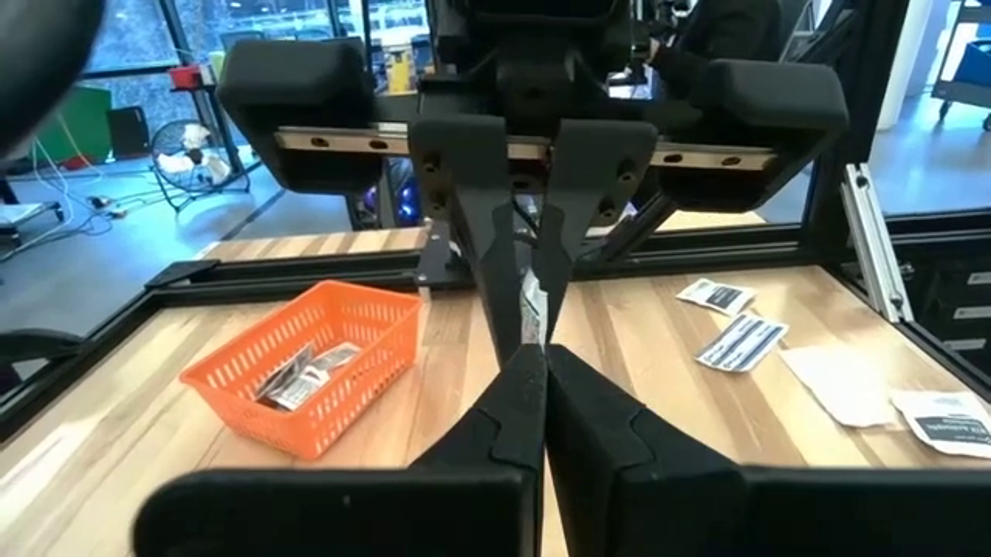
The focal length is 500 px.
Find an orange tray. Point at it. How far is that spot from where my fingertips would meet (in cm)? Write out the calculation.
Where the fingertips would meet: at (545, 370), depth ~ 11.0 cm
Orange tray: at (352, 314), depth ~ 47.2 cm
Forward = object depth - fingertip depth = 47.2 - 11.0 = 36.2 cm
Right of the fingertips ~ -14.8 cm
Down from the fingertips ~ 1.1 cm
Distance = sqrt(forward**2 + right**2 + down**2) = sqrt(36.2**2 + (-14.8)**2 + 1.1**2) = 39.1 cm
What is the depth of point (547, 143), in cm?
17.9
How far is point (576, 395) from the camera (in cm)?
8.0
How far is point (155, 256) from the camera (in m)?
2.988
